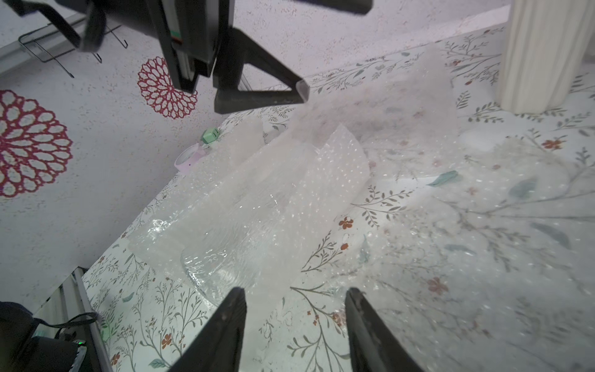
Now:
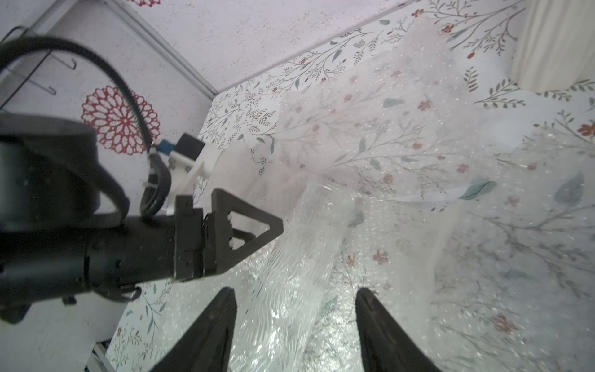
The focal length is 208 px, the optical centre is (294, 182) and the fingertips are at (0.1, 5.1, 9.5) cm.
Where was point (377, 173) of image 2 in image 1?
[364, 160]
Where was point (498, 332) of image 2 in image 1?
[430, 292]
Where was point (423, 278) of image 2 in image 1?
[377, 243]
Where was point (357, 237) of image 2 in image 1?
[331, 206]
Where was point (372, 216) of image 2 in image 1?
[349, 191]
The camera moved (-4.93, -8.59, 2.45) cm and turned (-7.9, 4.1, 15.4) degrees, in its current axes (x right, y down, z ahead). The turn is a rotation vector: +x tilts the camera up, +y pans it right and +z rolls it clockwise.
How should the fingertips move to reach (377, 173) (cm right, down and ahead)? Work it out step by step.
Match in image 1: (364, 160)
Lens distortion: small
Corrected for the turn = (364, 160) rotated by (7.9, -4.1, -15.4) degrees = (338, 115)
Disparity in y = 115 - 173 = -58 px
Pixels from centre = 115 - 182 = -67 px
Depth = (focal length × move down - pixels from centre × move ahead) / disparity = (208 × (-8.59) - (-67) × 2.45) / (-58) = (-1786.72 - (-164.15)) / (-58) = -1622.57 / (-58) = 28.0 cm
Right of the camera = (x - centre x) × depth / focal length = (377 - 294) × 28.0 / 208 = 11.2 cm
Down from the camera = (y - centre y) × depth / focal length = (173 - 182) × 28.0 / 208 = -1.2 cm
Offset = (right, down, depth) - fingertips = (11.2, -1.2, 28.0) - (0.1, 5.1, 9.5) = (11.1, -6.3, 18.5) cm
Between the fingers? no
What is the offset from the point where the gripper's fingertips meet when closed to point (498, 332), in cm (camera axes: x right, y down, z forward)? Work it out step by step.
Match in image 1: (430, 292)
Lens distortion: small
Corrected for the turn = (430, 292) rotated by (7.9, -4.1, -15.4) degrees = (422, 220)
Disparity in y = 220 - 332 = -112 px
Pixels from centre = 220 - 182 = 38 px
Depth = (focal length × move down - pixels from centre × move ahead) / disparity = (208 × (-8.59) - 38 × 2.45) / (-112) = (-1786.72 - 93.1) / (-112) = -1879.82 / (-112) = 16.8 cm
Right of the camera ≈ 16.5 cm
Down from the camera ≈ 11.3 cm
Offset = (right, down, depth) - fingertips = (16.5, 11.3, 16.8) - (0.1, 5.1, 9.5) = (16.4, 6.2, 7.3) cm
Between the fingers? no
